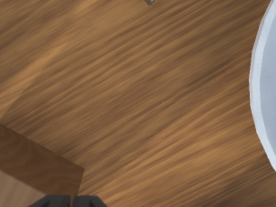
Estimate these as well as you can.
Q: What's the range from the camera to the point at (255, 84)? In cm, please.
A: The camera is 16.9 centimetres from the point at (255, 84).
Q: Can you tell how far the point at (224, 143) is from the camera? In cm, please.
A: I'd say 22.8 centimetres.
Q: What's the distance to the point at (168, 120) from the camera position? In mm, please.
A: The depth is 225 millimetres.
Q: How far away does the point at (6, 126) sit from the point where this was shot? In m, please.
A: I'd say 0.222 metres.
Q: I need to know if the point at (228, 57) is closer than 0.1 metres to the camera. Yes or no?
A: No.
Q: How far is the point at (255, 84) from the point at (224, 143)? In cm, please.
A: The distance is about 6.7 centimetres.
